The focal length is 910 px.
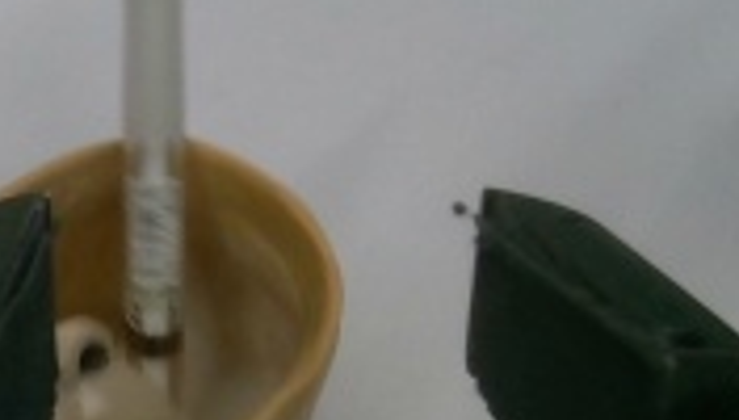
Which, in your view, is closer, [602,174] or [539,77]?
[602,174]

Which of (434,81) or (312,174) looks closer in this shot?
(312,174)

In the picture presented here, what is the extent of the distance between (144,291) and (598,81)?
8.10 inches

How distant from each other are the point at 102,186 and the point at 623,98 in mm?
203

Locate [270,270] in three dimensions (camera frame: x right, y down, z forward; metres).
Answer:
(-0.020, 0.012, 0.181)

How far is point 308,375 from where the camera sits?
0.15 m

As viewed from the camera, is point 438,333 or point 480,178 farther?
point 480,178

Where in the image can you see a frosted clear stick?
(153, 102)

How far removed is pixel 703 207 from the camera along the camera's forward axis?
30.2 cm

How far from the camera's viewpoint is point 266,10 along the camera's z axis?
316 millimetres

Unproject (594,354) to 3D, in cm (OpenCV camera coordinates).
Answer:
(1.8, 1.2, 8.3)

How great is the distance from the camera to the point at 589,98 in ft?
1.05

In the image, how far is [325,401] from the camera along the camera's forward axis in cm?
23.5

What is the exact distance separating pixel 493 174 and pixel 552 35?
0.233ft

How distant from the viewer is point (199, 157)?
175 mm

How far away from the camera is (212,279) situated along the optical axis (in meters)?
0.20

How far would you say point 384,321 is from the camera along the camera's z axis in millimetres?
253

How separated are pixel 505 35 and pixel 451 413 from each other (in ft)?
0.48
